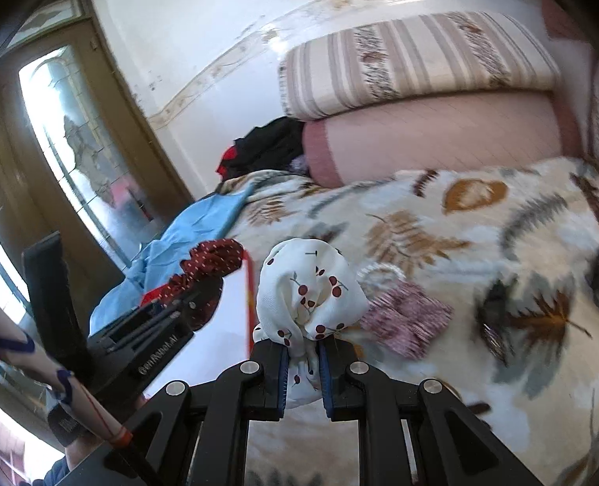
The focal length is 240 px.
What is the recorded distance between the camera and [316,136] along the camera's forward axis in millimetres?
618

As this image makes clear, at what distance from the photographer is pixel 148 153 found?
1.057m

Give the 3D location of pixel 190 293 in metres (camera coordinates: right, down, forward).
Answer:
(-0.087, 0.039, 0.174)

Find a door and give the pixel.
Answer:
(80, 152)

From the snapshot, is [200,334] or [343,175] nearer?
[200,334]

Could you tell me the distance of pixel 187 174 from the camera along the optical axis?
1255mm

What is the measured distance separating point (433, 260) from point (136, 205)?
1264 mm

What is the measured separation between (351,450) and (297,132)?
788mm

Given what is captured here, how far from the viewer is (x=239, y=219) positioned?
2.102ft

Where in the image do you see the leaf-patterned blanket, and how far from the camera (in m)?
[481,231], 0.277 m

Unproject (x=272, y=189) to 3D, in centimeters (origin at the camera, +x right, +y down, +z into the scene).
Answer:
(-7.8, -15.7, 68.8)

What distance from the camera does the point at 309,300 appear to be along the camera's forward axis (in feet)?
0.302

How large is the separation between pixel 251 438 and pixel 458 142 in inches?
25.23

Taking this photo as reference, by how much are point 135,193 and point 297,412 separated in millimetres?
1244

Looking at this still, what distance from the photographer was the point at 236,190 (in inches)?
31.72

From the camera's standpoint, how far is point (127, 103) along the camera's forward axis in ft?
2.953

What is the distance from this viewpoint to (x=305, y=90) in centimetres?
51.4

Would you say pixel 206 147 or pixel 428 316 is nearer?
pixel 428 316

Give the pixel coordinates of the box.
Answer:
[210, 340]

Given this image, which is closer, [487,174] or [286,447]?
[286,447]
